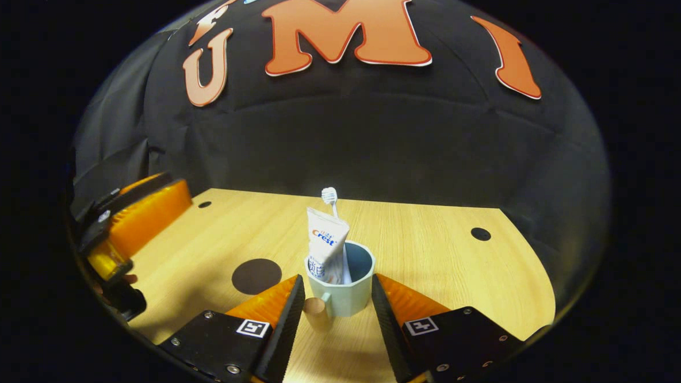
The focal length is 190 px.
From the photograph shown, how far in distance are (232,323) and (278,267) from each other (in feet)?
0.805

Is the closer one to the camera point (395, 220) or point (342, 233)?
point (342, 233)

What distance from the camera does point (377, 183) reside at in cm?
45.6

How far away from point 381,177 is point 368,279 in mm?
320

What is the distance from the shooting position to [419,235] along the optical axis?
0.345 metres

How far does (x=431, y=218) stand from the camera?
0.399 meters

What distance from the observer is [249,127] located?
0.443 meters

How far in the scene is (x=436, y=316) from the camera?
0.209 feet

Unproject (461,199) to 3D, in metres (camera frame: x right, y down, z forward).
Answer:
(0.315, 0.020, 0.408)

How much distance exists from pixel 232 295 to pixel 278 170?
39.3cm

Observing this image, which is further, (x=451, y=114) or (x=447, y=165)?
(x=447, y=165)

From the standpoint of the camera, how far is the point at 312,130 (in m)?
0.410

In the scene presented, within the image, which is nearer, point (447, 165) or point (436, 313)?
point (436, 313)

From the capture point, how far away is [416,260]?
0.923ft

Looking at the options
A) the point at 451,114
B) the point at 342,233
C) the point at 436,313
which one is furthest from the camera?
the point at 451,114

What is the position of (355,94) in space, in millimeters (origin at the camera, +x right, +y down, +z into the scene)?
(33, -227, 332)

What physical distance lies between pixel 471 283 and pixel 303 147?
48.3 centimetres

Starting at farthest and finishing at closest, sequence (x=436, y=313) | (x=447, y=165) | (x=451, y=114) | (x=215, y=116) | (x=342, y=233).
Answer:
(x=215, y=116)
(x=447, y=165)
(x=451, y=114)
(x=342, y=233)
(x=436, y=313)

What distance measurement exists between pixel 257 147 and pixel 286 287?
0.470 meters

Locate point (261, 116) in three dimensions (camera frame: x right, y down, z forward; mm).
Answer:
(-202, -223, 414)

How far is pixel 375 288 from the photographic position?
125 mm

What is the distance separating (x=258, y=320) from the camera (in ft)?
0.231

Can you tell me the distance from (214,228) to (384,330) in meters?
0.476
